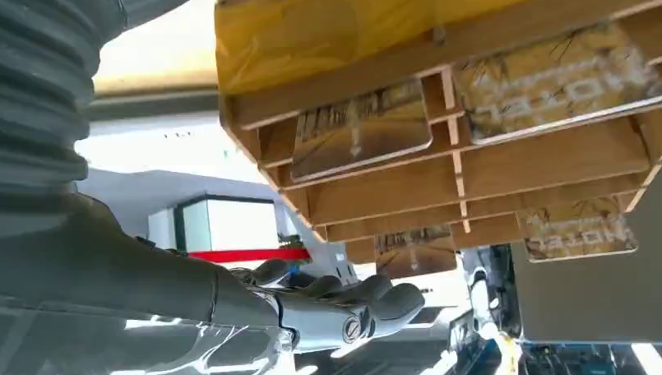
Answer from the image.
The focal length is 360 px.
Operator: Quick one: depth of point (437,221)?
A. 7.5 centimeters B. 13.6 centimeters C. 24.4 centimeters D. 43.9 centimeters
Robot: C
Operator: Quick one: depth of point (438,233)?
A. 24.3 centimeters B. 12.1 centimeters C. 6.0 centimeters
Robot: A
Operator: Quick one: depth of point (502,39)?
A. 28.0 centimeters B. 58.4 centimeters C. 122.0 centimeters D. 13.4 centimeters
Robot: D
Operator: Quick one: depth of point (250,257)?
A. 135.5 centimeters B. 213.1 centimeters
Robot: A
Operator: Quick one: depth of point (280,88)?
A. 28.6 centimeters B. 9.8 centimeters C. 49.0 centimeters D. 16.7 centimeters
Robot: D
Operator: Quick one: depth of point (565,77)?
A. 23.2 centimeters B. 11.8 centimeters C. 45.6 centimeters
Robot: B
